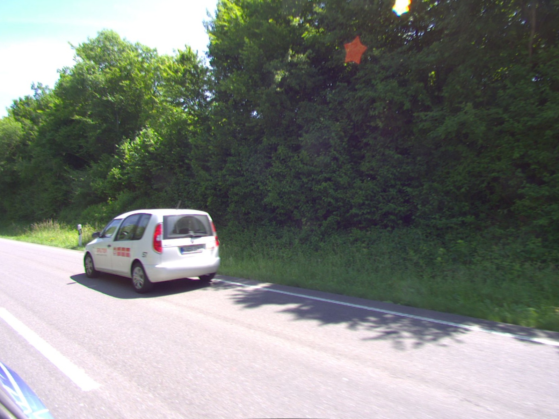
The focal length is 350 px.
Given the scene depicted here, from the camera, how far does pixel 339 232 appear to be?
1170cm

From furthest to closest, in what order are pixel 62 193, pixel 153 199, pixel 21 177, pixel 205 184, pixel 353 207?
1. pixel 21 177
2. pixel 62 193
3. pixel 153 199
4. pixel 205 184
5. pixel 353 207

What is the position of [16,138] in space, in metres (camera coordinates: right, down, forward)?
(-30.24, -7.98, 40.97)

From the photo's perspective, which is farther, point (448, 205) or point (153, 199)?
point (153, 199)

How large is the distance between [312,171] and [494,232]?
5.88 m

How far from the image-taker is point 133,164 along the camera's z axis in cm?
2155

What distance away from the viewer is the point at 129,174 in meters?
26.0

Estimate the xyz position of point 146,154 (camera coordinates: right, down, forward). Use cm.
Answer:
(-904, -364, 2394)

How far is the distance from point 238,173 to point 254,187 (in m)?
1.73

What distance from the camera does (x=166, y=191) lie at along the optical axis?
776 inches

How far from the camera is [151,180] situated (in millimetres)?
20968

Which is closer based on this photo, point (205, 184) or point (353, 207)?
point (353, 207)

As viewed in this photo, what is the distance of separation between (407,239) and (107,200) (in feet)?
82.8

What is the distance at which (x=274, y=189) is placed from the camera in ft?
49.2

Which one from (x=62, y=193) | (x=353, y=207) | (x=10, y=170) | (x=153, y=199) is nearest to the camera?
(x=353, y=207)

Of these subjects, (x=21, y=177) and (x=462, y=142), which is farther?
(x=21, y=177)

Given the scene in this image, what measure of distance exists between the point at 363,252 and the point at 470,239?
9.30 ft

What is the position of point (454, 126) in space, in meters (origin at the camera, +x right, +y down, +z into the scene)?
(4.21, -1.95, 8.27)

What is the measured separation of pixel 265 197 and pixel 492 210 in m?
8.10

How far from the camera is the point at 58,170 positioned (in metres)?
34.7

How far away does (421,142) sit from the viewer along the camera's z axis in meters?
9.89

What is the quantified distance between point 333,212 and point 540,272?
6712 mm

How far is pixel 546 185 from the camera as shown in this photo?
796cm
